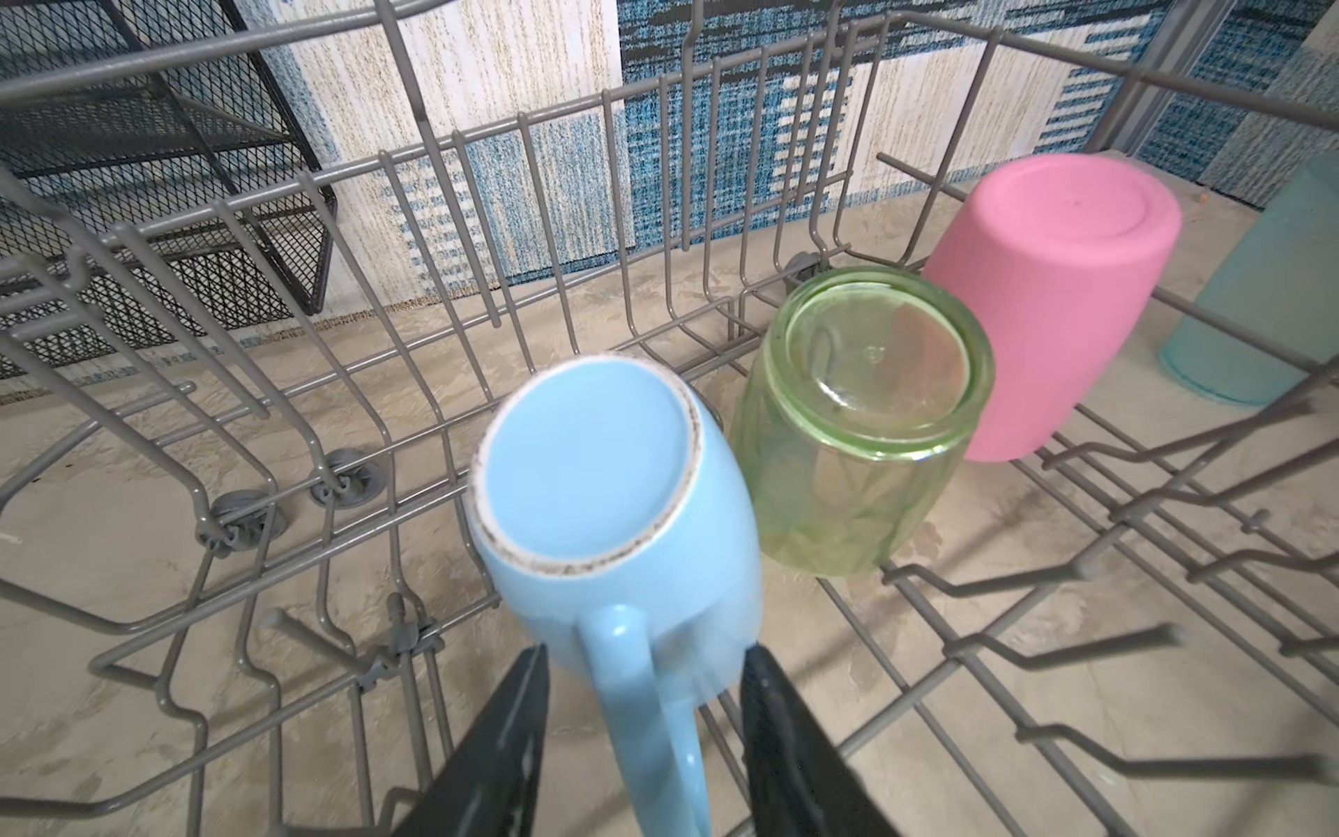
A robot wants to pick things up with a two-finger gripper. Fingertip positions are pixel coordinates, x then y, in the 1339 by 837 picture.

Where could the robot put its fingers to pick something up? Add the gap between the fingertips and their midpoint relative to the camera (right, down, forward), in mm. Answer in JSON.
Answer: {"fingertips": [[923, 587], [1096, 605]], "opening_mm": 62, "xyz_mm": [143, 70, 182]}

